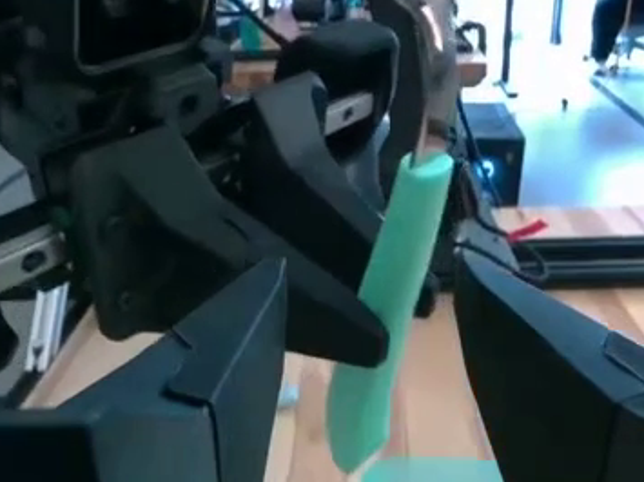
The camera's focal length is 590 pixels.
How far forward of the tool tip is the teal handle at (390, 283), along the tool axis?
0.018m.
